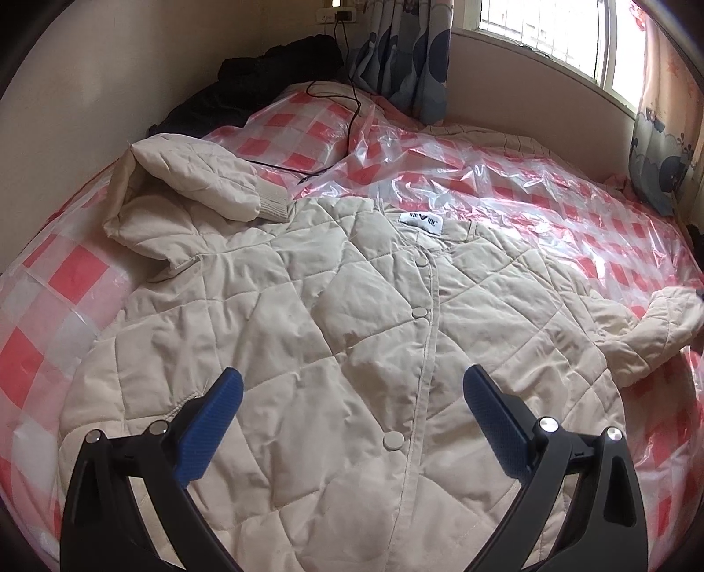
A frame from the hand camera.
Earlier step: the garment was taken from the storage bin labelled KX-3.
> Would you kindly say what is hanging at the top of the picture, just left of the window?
It is a grey-blue patterned curtain.
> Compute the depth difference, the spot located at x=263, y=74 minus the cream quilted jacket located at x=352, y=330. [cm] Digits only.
24.0
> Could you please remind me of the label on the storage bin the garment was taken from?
KX-3
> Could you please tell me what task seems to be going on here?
Folding a jacket
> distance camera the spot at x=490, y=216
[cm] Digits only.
44.9
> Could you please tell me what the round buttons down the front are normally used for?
Fastening clothing closed
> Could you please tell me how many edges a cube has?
Twelve edges
